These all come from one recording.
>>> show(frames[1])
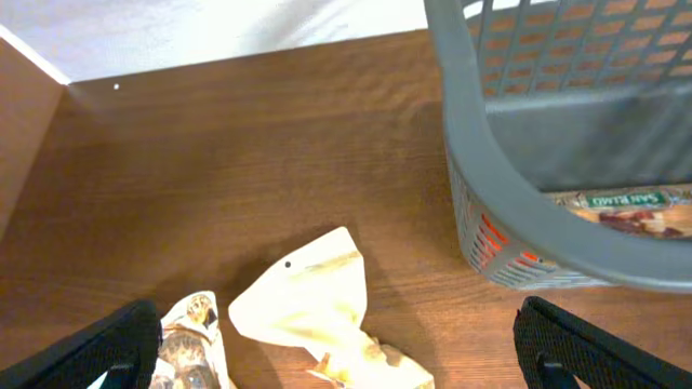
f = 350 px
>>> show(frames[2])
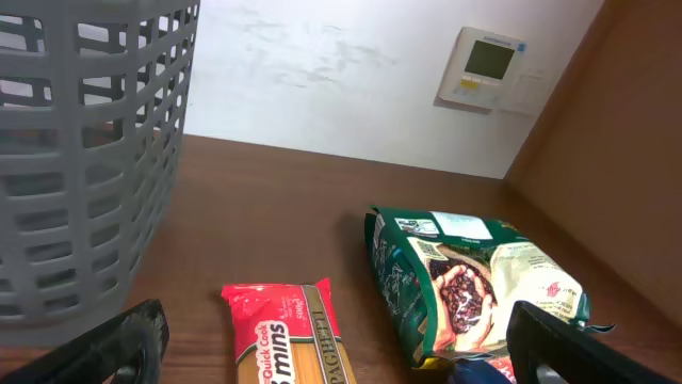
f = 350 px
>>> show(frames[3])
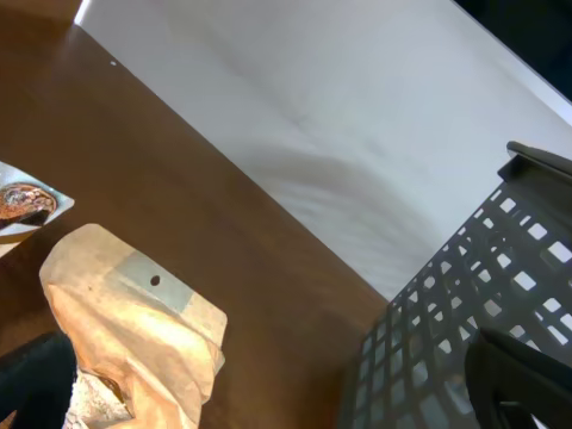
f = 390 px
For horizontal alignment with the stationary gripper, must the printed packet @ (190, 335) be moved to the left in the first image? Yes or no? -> No.
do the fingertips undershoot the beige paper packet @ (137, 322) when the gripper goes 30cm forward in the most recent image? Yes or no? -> No.
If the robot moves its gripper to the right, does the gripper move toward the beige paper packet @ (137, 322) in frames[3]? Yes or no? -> No.
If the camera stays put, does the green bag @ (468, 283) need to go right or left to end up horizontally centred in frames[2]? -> Left.
